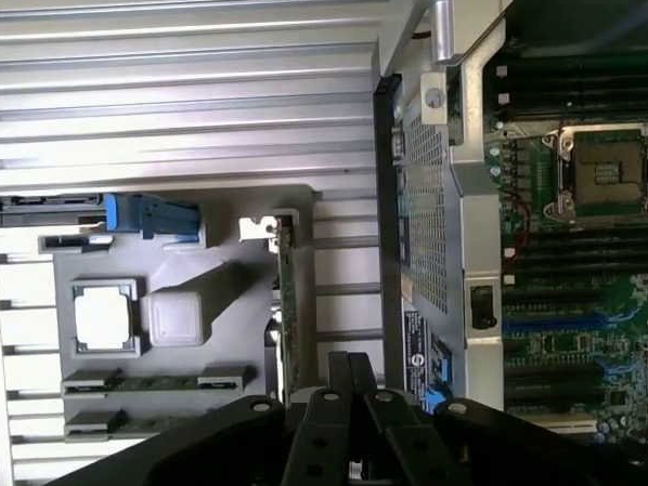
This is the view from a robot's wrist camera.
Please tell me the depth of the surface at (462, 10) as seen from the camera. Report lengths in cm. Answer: It's 18.7cm away.
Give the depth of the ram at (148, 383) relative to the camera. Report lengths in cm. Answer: The ram at (148, 383) sits about 34.1cm away.
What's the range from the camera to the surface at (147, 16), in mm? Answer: Maybe 347mm.
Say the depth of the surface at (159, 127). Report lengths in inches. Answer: It's roughly 13.9in from the lens.
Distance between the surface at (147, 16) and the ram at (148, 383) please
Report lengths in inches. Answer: Estimated: 11.9in.
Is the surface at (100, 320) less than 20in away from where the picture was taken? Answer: Yes
